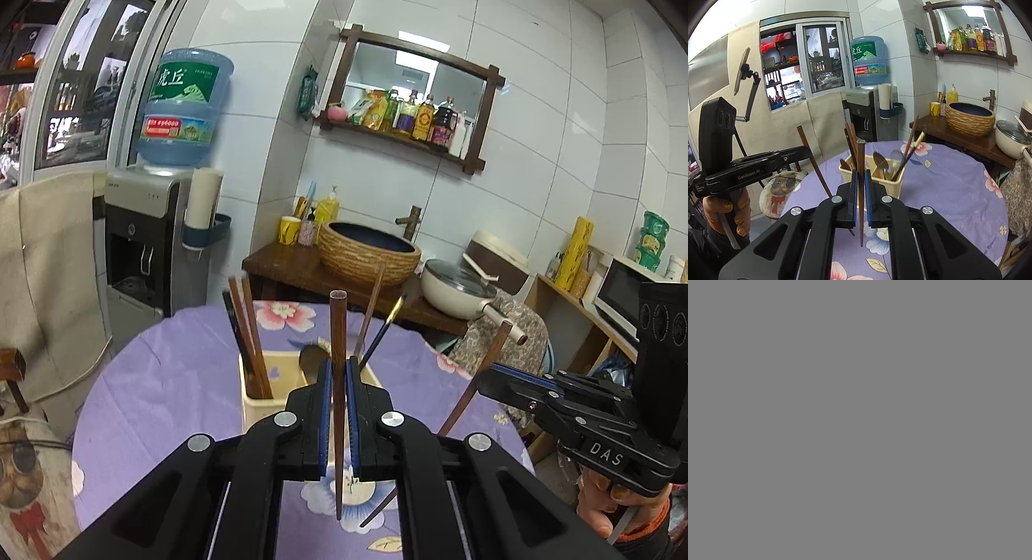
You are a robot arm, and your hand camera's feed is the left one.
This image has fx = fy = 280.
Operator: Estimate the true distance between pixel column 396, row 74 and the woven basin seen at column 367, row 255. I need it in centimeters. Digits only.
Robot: 88.3
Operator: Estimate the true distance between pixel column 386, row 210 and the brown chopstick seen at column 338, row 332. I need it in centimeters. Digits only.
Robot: 118.5
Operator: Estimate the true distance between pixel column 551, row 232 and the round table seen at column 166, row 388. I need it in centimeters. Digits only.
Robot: 162.0
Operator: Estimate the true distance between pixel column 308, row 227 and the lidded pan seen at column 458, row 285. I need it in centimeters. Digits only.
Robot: 65.8
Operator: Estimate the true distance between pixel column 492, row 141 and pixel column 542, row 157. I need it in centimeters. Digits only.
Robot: 28.9
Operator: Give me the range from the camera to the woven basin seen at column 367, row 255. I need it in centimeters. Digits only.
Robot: 87.6
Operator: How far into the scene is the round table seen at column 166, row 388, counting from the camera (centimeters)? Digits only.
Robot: 34.6
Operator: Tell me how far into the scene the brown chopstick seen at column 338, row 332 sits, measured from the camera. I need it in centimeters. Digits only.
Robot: 12.0
